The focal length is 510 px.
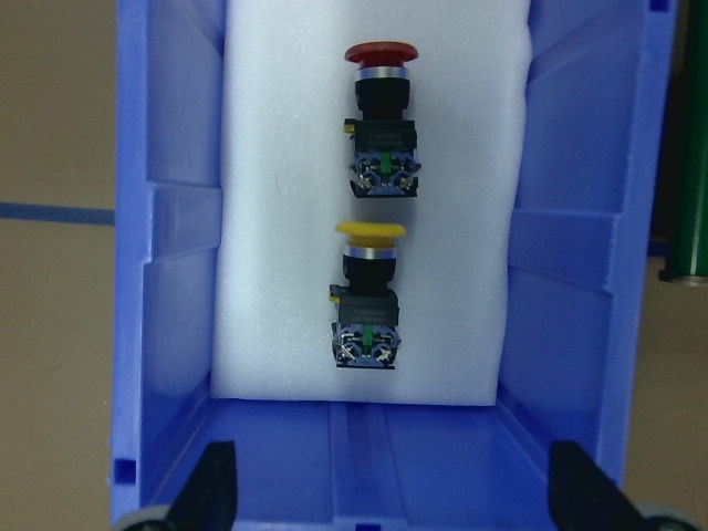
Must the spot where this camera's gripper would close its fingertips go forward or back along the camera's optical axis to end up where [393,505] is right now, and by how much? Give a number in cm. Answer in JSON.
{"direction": "forward", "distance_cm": 6.1}

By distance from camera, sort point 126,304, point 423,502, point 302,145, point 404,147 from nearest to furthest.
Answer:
point 126,304 → point 423,502 → point 404,147 → point 302,145

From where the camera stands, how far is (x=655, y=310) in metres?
0.312

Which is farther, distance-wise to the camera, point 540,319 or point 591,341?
point 540,319

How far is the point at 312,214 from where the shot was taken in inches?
10.95

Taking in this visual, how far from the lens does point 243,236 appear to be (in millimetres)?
279

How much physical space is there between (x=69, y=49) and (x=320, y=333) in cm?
20.9

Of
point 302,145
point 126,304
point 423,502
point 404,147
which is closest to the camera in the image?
point 126,304

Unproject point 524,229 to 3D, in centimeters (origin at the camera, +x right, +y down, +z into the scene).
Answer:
(8.6, -1.8, 26.6)

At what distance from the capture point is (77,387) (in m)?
0.299

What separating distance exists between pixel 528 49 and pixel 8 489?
1.290 feet

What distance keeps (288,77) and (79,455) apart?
0.251 meters

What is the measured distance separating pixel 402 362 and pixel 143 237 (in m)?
0.159

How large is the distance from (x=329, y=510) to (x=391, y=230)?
0.131 metres

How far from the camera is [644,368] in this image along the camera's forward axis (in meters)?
0.315

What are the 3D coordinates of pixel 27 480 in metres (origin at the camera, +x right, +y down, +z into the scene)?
(-0.200, 0.130, 0.306)

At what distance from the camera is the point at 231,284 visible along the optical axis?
282 mm

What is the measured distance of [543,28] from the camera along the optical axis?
10.17 inches

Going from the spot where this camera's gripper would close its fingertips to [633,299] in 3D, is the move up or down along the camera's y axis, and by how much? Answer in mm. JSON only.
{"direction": "up", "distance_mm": 45}

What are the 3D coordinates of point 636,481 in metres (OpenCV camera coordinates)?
(0.176, 0.137, 0.322)

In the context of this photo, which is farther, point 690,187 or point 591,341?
point 690,187

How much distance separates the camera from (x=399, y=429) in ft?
0.909

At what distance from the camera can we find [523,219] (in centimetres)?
26.8

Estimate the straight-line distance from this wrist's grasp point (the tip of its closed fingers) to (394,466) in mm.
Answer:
96

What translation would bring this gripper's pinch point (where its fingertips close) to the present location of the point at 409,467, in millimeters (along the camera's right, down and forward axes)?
(13, 40, 87)

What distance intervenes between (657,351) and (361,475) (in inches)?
7.98
